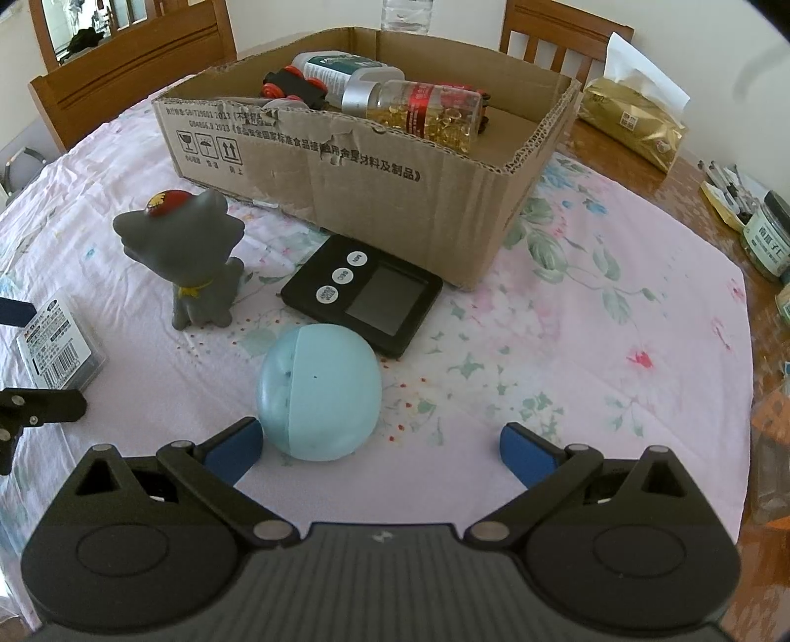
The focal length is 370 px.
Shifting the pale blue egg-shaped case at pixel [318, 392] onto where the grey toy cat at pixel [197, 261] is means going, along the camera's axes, 5.7 cm left, 5.4 cm up and 0.8 cm forward.
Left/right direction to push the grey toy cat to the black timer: right.
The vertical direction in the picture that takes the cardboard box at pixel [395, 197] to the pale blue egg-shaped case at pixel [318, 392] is down.
